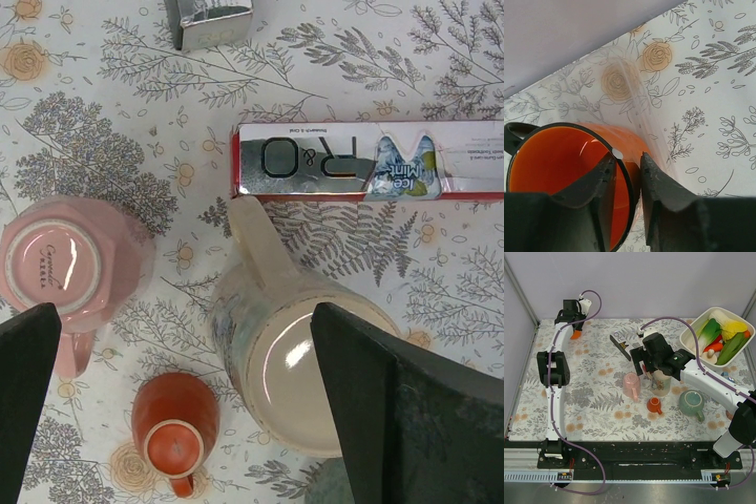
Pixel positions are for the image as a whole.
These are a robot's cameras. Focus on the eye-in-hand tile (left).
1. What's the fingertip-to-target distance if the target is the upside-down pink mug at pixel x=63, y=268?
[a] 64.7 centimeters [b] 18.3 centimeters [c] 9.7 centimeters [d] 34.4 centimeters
[c] 9.7 centimeters
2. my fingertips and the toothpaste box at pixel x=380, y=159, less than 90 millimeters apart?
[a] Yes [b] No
[b] No
